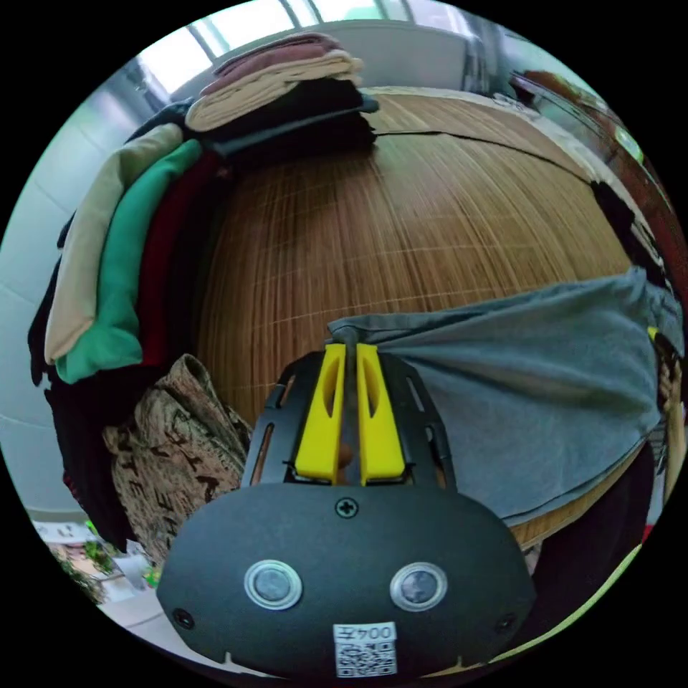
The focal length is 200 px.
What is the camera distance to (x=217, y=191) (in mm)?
273

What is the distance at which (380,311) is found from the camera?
0.194 m
